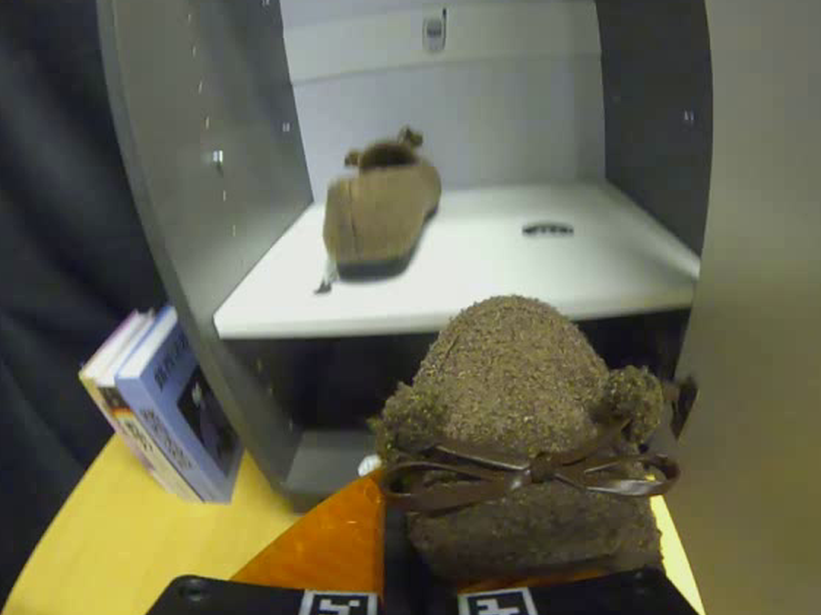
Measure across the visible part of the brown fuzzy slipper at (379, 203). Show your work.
True span ≈ 7.1 cm
Edges: (336, 182), (423, 226)
Span in pixels = sqrt((423 - 336)^2 + (226 - 182)^2) = 97 px
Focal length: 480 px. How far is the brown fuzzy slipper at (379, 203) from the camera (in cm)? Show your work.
Depth = focal length * true span / span in pixels = 480 * 7.1 / 97 = 35.1 cm
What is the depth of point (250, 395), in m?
0.345
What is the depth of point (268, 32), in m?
0.419
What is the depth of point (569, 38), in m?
0.442
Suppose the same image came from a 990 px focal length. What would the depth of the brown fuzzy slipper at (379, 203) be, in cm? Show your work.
Depth = focal length * true span / span in pixels = 990 * 7.1 / 97 = 72.5 cm
